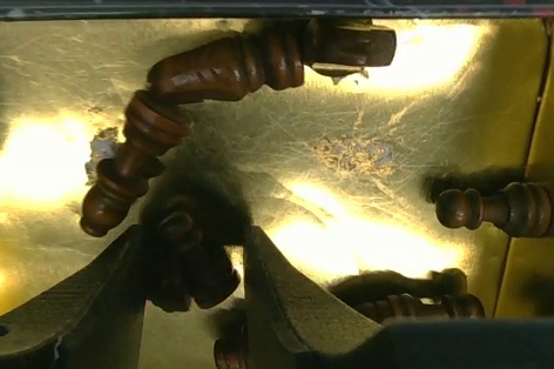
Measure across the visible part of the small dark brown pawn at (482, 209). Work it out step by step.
True span ≈ 3.0 cm
Edge pixels: (436, 209), (553, 209)
Apparent span = 553 - 436 = 117 px
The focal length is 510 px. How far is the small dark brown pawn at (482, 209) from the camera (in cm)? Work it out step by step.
Distance from the camera = focal length × true span / apparent span = 510 × 3.0 / 117 = 13.1 cm
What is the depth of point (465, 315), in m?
0.150
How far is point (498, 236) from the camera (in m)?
0.155
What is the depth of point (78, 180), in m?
0.147
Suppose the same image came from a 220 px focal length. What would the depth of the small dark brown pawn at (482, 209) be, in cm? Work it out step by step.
Distance from the camera = focal length × true span / apparent span = 220 × 3.0 / 117 = 5.6 cm
